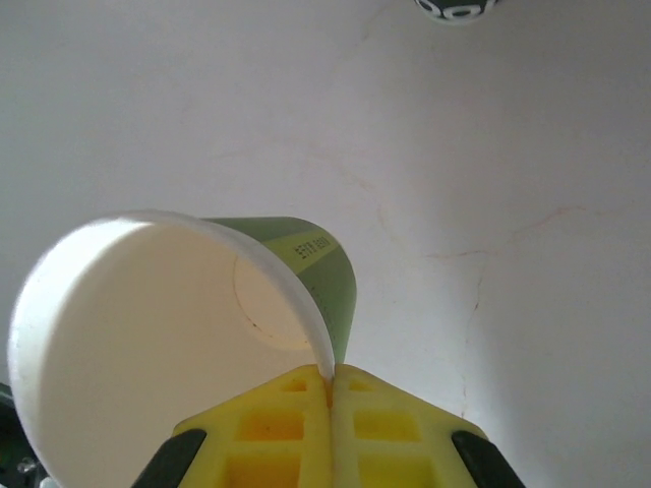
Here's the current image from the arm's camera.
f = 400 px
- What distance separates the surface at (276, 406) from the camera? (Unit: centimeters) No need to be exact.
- ~7cm.
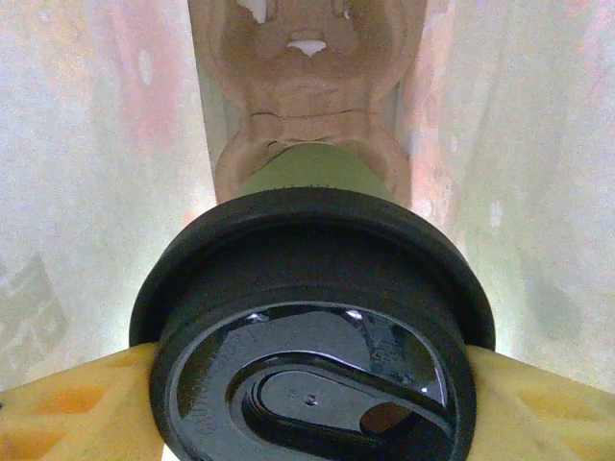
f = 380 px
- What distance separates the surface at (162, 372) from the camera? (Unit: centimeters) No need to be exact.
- ~8cm.
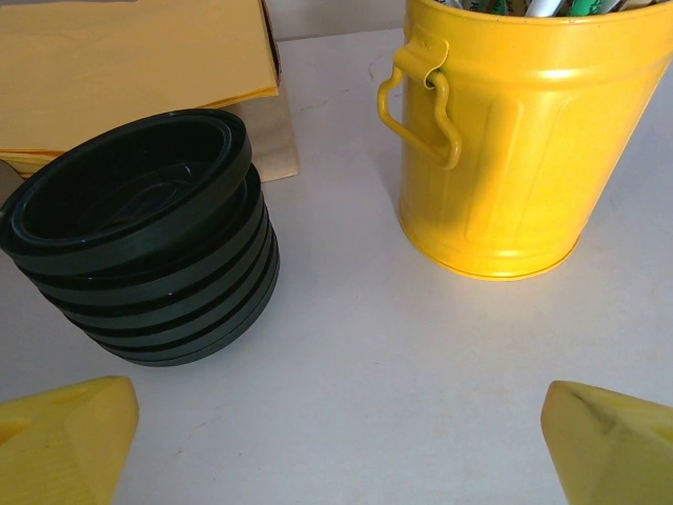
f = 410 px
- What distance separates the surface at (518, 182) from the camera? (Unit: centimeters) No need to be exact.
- ~14cm.
